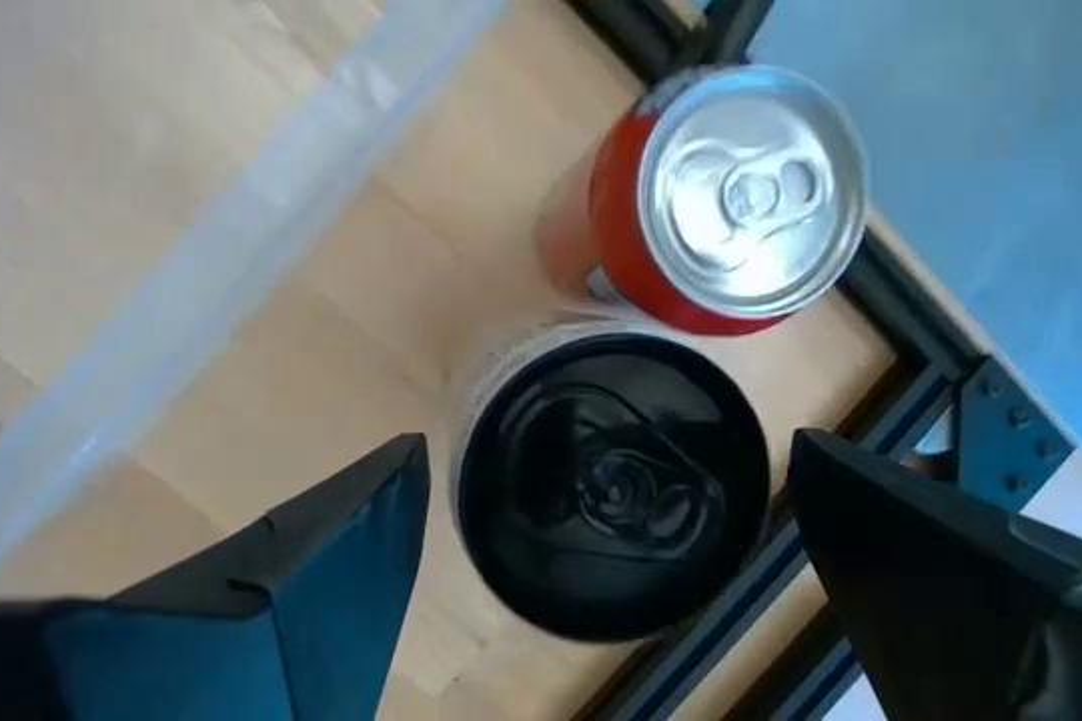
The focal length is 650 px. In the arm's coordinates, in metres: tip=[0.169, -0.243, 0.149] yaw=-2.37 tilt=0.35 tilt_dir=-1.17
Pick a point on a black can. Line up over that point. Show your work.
Black can: pixel (612, 481)
Where the gripper would land: (598, 464)
Gap right in the picture: about 0.003 m
Gap up in the picture: about -0.003 m
Picture right, in the arm's axes = (cos(yaw), sin(yaw)) = (cos(-2.37), sin(-2.37)) = (-0.717, -0.697)
Picture up, in the arm's axes = (-sin(yaw), cos(yaw)) = (0.697, -0.717)
Move = gap right * picture right + gap up * picture up = 0.003 * (-0.717, -0.697) + (-0.003) * (0.697, -0.717) = (-0.004, 0.000) m
Goal = tip + move = (0.169, -0.243) + (-0.004, 0.000) = (0.165, -0.243) m
Distance to move = sqrt((-0.004)^2 + 0.000^2) = 0.004 m
Lined up already (within 0.02 m)? 0.004 < 0.02, so yes
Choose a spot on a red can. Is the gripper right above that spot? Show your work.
Red can: pixel (728, 191)
Where the gripper would land: (598, 464)
Gap right in the picture: about 0.033 m
Gap up in the picture: about 0.054 m
Picture right, in the arm's axes = (cos(yaw), sin(yaw)) = (cos(-2.37), sin(-2.37)) = (-0.717, -0.697)
Picture up, in the arm's axes = (-sin(yaw), cos(yaw)) = (0.697, -0.717)
Move = gap right * picture right + gap up * picture up = 0.033 * (-0.717, -0.697) + 0.054 * (0.697, -0.717) = (0.014, -0.062) m
Goal = tip + move = (0.169, -0.243) + (0.014, -0.062) = (0.183, -0.305) m
Distance to move = sqrt(0.014^2 + (-0.062)^2) = 0.064 m
Lined up (within 0.02 m)? 0.064 >= 0.02, so no
